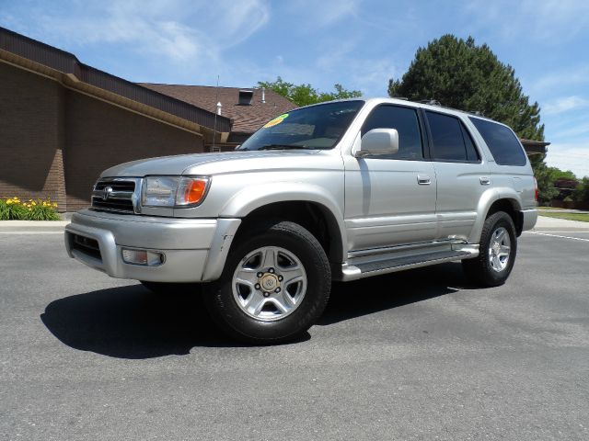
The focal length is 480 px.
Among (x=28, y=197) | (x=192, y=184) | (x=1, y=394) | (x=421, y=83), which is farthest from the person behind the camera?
(x=421, y=83)

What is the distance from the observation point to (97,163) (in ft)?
47.7

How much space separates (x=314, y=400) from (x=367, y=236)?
5.42 ft

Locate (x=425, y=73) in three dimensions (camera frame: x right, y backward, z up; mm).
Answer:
(8569, -31172, 9651)

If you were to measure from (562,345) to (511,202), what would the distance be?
2604 mm

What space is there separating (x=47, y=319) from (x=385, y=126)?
3303mm

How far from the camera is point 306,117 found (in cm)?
456

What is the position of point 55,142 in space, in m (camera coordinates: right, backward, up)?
(-6.69, -13.36, 2.18)

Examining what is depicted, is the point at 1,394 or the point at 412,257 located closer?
the point at 1,394

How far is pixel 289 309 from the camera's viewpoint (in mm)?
3395

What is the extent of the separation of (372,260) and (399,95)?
31.2m

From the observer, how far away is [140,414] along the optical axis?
2.35m

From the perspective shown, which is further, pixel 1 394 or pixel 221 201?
pixel 221 201

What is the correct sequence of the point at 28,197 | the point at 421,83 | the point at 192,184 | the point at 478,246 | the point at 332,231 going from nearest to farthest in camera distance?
the point at 192,184, the point at 332,231, the point at 478,246, the point at 28,197, the point at 421,83

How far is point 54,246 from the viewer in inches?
316

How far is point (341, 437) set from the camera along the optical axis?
2.19 meters

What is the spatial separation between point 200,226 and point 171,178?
396 mm

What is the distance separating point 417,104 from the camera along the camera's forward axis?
4.77m

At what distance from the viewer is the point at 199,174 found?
3.03 meters

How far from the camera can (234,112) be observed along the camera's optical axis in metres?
20.1

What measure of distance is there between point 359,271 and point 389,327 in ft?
1.80

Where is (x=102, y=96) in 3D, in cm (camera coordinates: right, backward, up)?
(-578, -1438, 373)

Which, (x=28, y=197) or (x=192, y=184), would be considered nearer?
(x=192, y=184)
